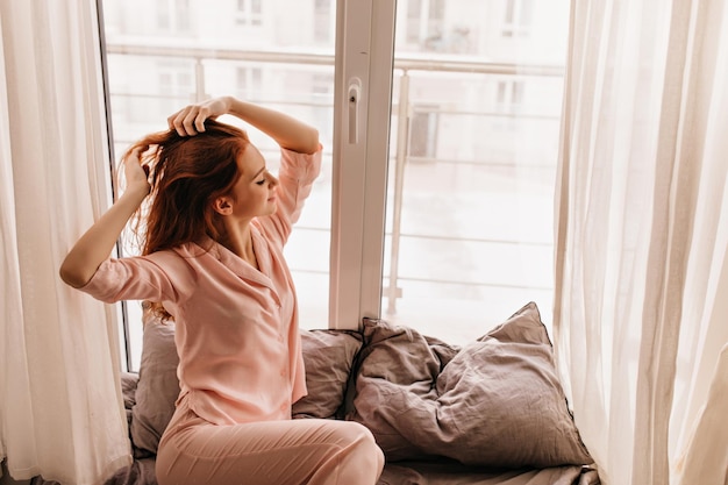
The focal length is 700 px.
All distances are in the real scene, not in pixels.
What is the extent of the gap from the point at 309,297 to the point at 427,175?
1.56ft

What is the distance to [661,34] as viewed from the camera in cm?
132

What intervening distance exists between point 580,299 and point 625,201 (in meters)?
0.26

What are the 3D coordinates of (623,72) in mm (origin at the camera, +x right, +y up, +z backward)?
(511, 334, -1384)

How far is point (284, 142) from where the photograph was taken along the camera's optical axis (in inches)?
61.3

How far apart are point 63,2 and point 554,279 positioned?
122 centimetres

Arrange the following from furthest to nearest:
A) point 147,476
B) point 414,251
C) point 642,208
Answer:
point 414,251 > point 147,476 > point 642,208

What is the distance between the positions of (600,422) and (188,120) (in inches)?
43.1

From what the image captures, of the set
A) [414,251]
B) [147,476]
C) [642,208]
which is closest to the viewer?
[642,208]

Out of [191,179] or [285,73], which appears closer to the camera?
[191,179]

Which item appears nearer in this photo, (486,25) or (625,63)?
(625,63)

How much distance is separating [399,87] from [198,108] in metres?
0.58

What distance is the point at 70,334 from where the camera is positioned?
5.06ft

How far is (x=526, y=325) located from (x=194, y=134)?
98 centimetres

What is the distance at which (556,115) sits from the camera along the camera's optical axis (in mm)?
1730

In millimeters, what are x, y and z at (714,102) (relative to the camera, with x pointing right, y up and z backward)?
(663, 264, -1331)

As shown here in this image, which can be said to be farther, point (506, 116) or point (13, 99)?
point (506, 116)

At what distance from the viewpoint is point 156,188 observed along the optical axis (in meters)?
1.43

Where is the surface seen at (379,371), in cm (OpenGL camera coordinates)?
(4, -33, -180)

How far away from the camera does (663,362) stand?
4.34ft

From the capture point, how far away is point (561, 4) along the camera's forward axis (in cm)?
165

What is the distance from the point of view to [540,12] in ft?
5.46

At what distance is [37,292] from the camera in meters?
1.53
